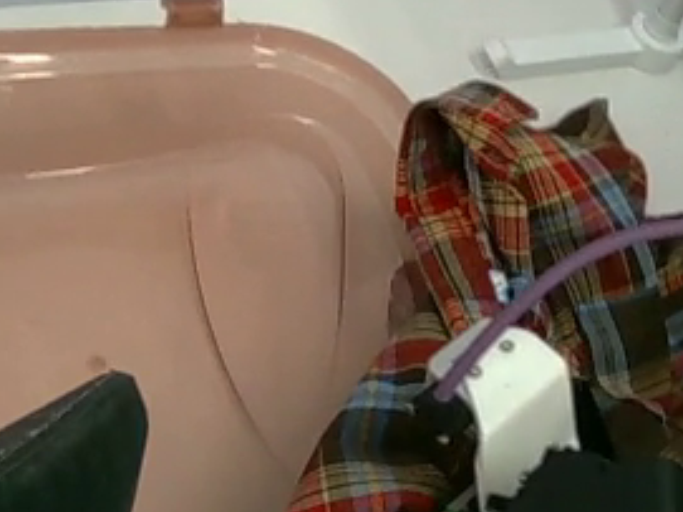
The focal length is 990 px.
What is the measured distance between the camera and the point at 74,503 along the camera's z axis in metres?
0.125

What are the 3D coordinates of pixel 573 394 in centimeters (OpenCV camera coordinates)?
(10.8, 6.5, 44.8)

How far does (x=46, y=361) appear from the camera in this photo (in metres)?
0.580

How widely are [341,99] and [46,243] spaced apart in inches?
8.04

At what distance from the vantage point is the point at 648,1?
0.950m

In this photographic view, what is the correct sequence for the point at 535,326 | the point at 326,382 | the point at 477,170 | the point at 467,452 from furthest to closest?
the point at 326,382 > the point at 477,170 > the point at 535,326 > the point at 467,452

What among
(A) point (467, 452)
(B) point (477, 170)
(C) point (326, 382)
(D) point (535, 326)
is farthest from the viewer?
(C) point (326, 382)

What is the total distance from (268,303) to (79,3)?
30.9 cm

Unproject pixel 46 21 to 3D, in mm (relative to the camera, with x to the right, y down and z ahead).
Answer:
(-215, -173, 752)

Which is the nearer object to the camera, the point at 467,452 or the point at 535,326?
the point at 467,452

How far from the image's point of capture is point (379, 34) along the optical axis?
2.710ft

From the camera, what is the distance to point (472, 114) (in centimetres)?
55.0

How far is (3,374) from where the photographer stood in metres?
0.569

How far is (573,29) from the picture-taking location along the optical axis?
0.892 metres

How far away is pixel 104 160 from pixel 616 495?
441mm

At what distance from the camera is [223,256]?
2.120 feet

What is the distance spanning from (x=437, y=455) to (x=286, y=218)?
0.268 m

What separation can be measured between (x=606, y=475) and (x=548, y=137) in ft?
0.978

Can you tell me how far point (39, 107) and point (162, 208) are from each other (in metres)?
0.103

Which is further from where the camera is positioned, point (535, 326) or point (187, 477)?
point (187, 477)

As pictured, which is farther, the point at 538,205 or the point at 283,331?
the point at 283,331

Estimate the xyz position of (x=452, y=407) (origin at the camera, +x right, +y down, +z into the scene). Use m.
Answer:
(0.047, 0.064, 0.410)

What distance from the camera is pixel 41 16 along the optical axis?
76.0 cm
